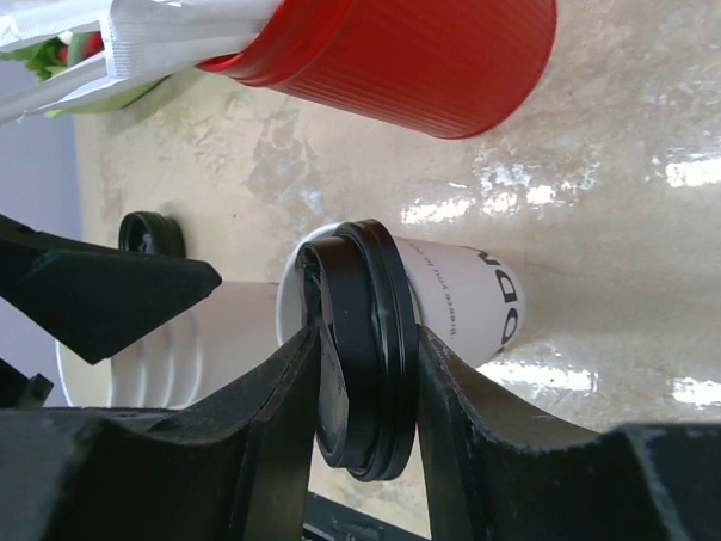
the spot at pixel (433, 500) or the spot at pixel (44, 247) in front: The spot at pixel (433, 500)
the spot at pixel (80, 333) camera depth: 211 mm
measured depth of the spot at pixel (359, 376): 135 mm
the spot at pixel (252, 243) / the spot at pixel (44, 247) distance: 238 mm
